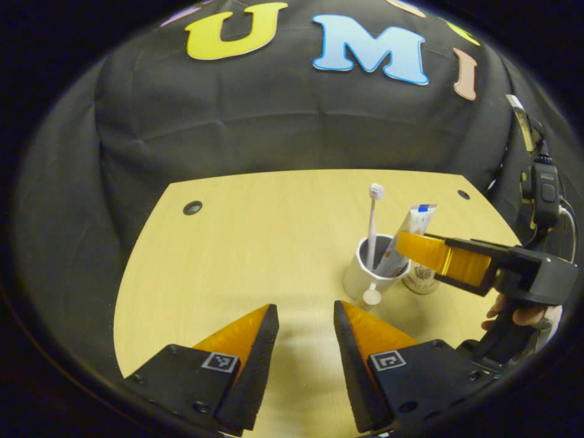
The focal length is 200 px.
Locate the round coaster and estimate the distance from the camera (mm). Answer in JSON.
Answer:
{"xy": [420, 280], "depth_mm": 322}

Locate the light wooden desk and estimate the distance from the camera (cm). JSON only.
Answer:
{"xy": [250, 243], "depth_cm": 42.1}

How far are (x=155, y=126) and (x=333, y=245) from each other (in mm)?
764

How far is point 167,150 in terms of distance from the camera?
1.937ft

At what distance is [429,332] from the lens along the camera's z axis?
0.770ft

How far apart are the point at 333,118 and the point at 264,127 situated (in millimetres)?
236

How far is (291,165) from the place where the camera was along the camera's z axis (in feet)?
2.270

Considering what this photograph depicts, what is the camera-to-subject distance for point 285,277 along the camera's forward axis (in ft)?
1.171

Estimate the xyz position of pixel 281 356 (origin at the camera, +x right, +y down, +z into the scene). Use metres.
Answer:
(-0.019, 0.251, 0.237)

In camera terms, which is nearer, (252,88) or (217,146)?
(252,88)

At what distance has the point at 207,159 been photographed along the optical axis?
0.648 metres

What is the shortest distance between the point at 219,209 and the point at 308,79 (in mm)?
531

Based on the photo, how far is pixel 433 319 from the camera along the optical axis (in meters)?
0.254

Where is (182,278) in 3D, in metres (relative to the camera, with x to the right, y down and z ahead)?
(-0.238, 0.144, 0.352)

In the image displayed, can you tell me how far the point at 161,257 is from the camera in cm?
39.2

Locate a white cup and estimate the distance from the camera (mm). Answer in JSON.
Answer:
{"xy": [362, 277], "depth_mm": 252}

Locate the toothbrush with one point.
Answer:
(373, 222)

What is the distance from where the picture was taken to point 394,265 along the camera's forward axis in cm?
22.9

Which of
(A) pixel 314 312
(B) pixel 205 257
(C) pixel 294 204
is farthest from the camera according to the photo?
(C) pixel 294 204

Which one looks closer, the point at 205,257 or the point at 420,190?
the point at 205,257

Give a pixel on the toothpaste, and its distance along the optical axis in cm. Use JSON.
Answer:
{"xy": [415, 221], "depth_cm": 18.8}

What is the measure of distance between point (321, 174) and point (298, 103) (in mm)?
287
